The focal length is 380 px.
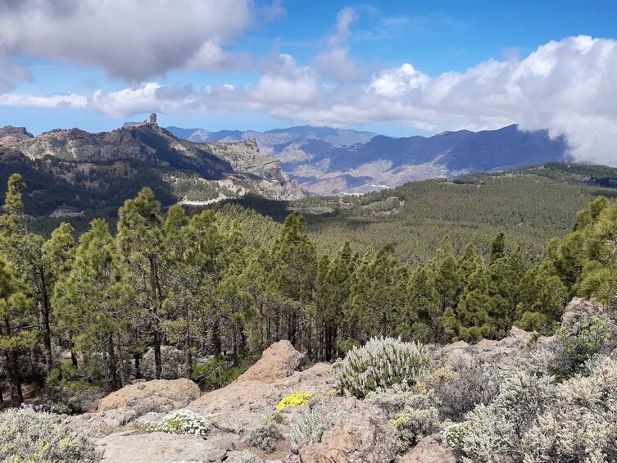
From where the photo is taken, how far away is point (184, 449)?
923cm

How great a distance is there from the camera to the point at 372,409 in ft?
23.1

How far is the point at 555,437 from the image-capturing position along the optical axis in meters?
4.81

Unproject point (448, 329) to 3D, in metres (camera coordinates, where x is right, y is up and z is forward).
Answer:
(11.07, -7.73, 29.92)

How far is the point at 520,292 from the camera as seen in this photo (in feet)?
92.5

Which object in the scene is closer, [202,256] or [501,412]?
[501,412]

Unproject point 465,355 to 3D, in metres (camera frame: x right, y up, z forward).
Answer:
(6.31, -5.00, 15.27)

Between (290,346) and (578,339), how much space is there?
16.0 meters

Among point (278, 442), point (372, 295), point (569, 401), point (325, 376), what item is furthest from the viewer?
point (372, 295)

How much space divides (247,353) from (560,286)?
24.6 meters

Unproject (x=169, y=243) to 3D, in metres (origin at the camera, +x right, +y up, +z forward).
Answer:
(-8.03, -0.73, 21.93)

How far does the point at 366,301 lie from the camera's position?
31.4 m

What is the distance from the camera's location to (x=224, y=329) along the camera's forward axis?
3065cm

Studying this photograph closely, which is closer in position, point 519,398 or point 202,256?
point 519,398

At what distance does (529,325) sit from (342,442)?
73.0ft

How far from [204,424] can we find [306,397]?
3.78 m

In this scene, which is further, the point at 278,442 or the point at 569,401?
the point at 278,442

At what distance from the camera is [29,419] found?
7.78 metres

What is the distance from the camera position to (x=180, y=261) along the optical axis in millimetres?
22892

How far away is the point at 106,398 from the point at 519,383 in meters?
19.2

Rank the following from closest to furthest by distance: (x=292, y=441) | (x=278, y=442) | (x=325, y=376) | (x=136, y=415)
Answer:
(x=292, y=441) < (x=278, y=442) < (x=136, y=415) < (x=325, y=376)

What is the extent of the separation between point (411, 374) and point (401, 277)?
24.0 m

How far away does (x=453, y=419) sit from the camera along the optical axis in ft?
26.4
